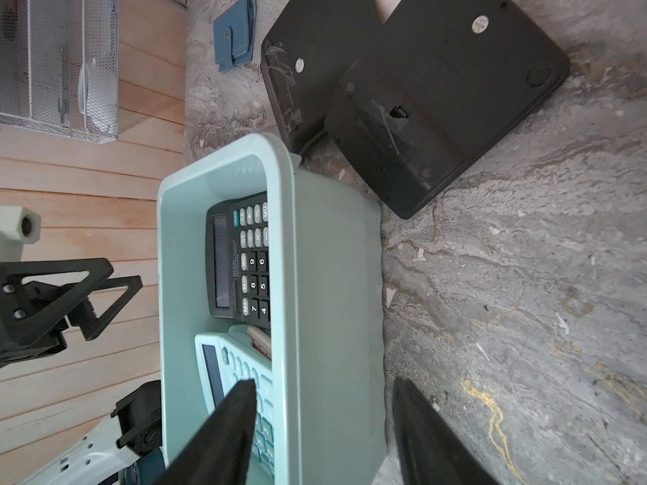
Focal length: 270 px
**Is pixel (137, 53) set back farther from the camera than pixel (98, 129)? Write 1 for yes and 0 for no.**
1

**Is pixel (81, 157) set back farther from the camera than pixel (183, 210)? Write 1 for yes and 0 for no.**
1

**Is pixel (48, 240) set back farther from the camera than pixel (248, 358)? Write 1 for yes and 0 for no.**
1

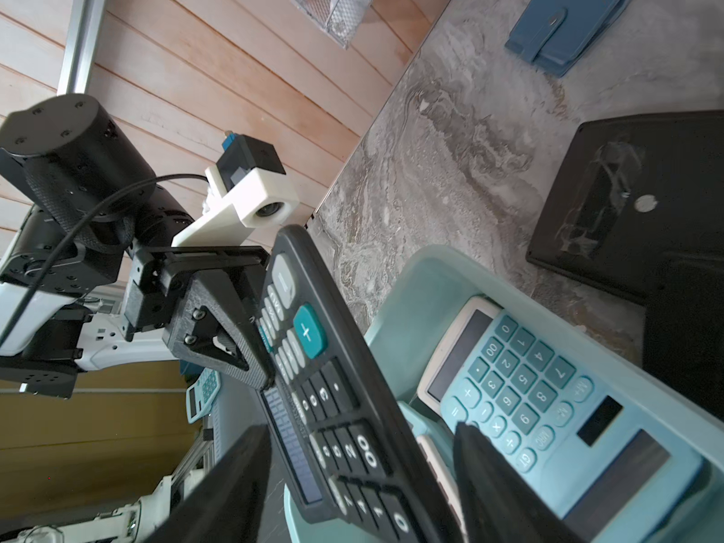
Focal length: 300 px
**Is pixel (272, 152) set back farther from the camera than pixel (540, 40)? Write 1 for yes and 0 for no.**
0

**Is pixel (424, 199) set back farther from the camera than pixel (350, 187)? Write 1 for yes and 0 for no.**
0

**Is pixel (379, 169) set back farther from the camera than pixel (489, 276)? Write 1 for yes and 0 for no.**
1

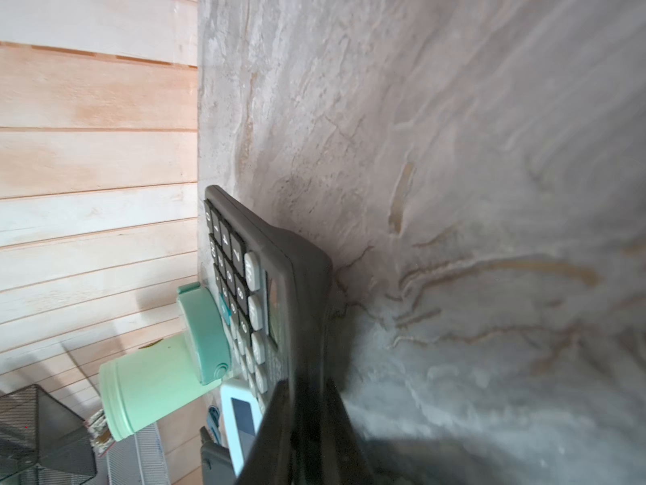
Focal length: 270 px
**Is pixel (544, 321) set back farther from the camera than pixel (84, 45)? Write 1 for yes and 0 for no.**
0

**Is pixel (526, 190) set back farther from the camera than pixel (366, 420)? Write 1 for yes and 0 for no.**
0

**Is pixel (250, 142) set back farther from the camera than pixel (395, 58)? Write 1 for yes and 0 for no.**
1

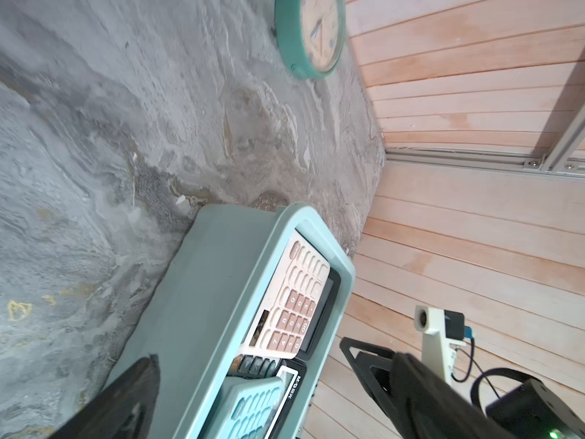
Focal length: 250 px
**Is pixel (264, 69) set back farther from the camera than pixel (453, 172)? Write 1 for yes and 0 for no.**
0

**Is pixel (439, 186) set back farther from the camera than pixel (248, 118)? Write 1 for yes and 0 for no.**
1

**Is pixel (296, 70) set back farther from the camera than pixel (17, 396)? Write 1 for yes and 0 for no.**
1

